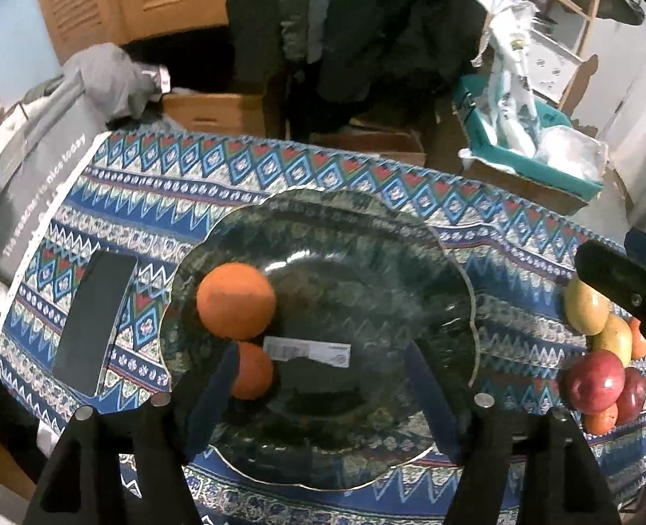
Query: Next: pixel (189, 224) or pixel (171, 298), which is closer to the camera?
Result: Pixel (171, 298) is closer to the camera.
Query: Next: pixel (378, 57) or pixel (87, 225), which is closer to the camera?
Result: Pixel (87, 225) is closer to the camera.
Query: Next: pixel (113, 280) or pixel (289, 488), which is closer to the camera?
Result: Pixel (289, 488) is closer to the camera.
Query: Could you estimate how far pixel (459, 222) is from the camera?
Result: I'd say 289 millimetres.
